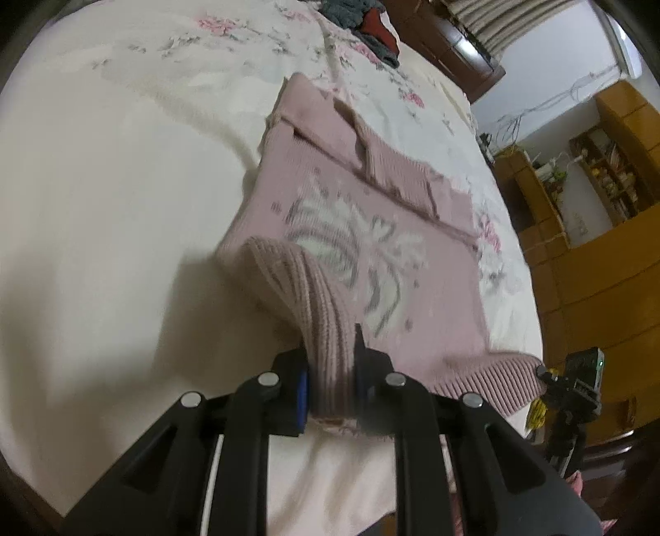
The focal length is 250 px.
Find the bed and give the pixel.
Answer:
(103, 205)

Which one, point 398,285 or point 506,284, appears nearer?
point 398,285

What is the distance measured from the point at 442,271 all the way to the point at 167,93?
17.25 inches

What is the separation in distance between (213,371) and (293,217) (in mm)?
145

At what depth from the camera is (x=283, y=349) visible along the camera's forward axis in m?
0.175

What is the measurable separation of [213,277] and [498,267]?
619 mm

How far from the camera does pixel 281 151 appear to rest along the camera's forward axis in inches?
9.73

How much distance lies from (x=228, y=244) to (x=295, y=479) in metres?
0.187

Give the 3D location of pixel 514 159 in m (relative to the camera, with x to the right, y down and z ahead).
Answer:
(1.678, -1.028, 1.699)

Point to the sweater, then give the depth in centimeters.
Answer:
(363,230), 28.3 centimeters

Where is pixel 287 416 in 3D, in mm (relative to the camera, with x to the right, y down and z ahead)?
(-13, 42, 64)

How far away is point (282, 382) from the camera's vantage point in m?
0.076

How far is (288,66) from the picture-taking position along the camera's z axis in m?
0.359

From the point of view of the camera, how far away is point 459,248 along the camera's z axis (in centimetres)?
43.1

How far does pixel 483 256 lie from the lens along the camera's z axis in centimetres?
49.3

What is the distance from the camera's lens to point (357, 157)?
1.149 feet

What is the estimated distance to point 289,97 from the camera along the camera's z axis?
301 millimetres

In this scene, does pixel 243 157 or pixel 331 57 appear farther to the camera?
pixel 331 57

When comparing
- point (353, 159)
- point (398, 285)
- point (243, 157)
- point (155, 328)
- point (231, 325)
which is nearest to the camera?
point (155, 328)
